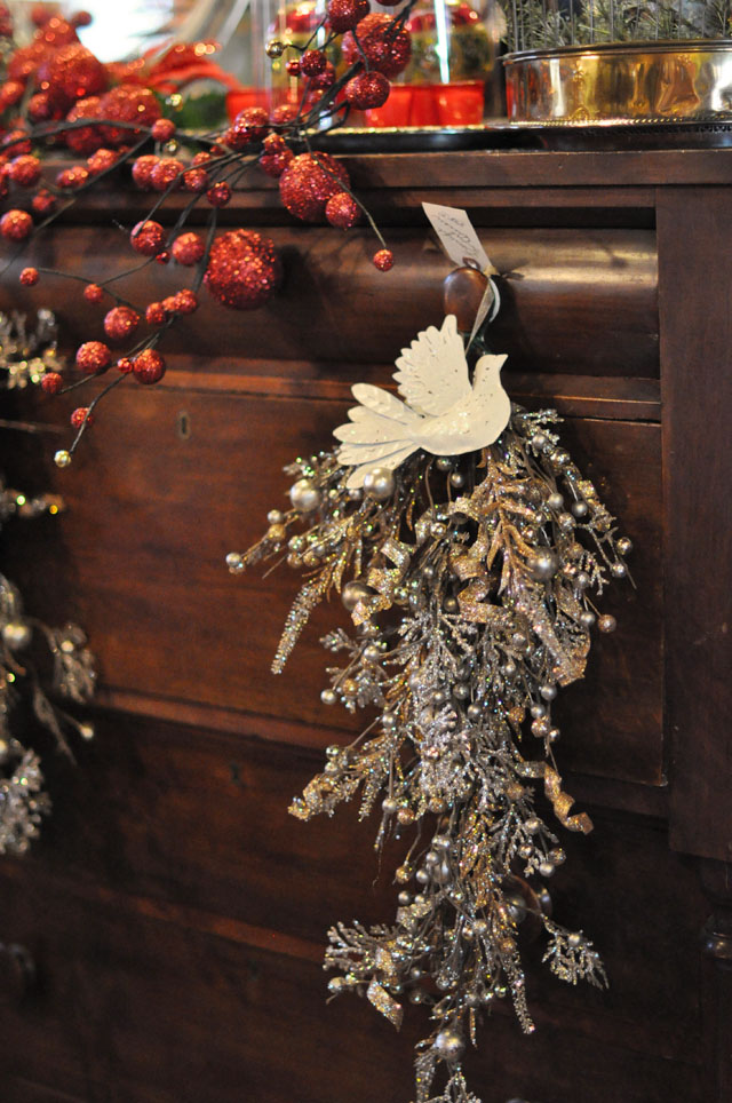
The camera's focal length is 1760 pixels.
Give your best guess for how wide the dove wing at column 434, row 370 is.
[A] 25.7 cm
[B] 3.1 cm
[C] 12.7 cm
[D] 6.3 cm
D
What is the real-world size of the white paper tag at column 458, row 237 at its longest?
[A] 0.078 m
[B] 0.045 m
A
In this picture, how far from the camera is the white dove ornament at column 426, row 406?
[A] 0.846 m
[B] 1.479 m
B
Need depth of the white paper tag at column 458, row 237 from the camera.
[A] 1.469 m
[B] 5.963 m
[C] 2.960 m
A
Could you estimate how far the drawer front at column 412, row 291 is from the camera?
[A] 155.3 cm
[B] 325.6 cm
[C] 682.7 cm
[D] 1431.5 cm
A
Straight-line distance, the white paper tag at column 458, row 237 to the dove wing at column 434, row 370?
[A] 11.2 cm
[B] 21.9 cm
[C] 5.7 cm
A
